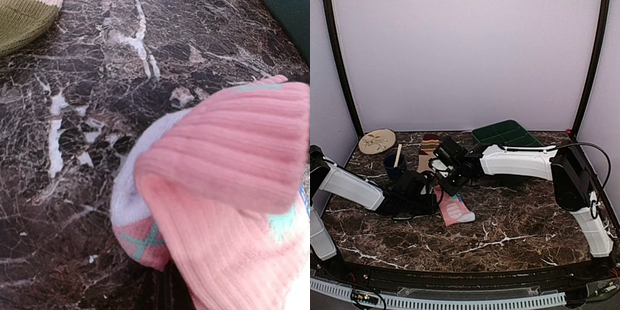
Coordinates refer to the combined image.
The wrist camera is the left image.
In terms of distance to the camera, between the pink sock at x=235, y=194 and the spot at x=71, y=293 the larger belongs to the spot at x=71, y=293.
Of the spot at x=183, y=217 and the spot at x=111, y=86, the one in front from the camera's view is the spot at x=183, y=217.
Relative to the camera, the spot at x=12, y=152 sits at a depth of 0.083 m.
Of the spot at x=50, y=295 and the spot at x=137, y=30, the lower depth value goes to the spot at x=50, y=295.
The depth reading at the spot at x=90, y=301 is 0.082 m.
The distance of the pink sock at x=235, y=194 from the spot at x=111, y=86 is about 0.086 m.
